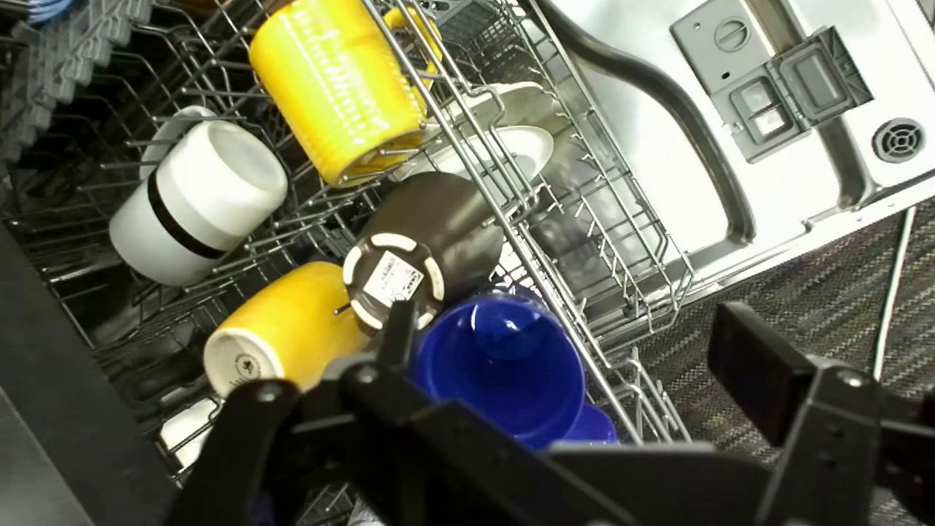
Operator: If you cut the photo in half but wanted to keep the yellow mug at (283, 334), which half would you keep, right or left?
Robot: Left.
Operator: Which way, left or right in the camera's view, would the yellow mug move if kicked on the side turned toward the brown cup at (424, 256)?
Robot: Left.
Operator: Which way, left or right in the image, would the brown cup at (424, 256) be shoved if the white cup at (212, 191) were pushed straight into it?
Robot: Right.
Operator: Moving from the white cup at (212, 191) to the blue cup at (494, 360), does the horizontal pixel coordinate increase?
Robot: Yes.
